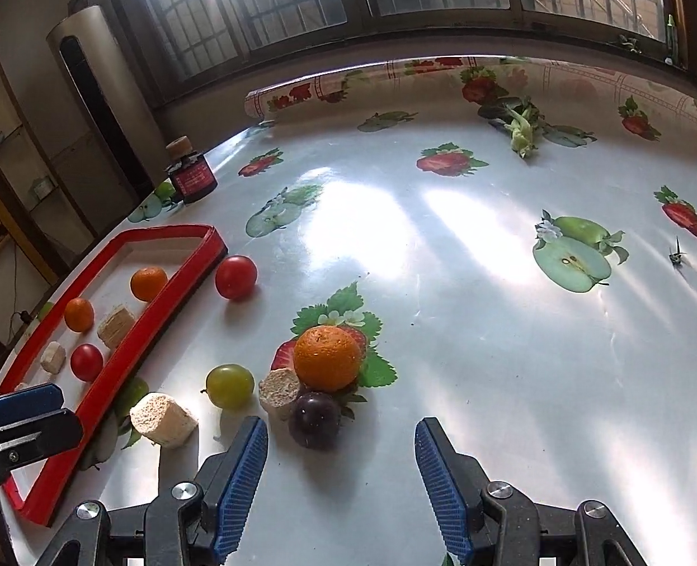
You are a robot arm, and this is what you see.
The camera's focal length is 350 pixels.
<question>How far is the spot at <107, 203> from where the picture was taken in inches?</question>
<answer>About 67.7 inches</answer>
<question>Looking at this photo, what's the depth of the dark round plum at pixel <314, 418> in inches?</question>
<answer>About 5.7 inches</answer>
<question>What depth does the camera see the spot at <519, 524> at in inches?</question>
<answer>About 2.2 inches</answer>
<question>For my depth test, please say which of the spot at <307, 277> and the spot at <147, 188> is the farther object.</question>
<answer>The spot at <147, 188></answer>
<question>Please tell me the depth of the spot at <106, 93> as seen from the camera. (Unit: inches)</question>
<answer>About 51.7 inches</answer>
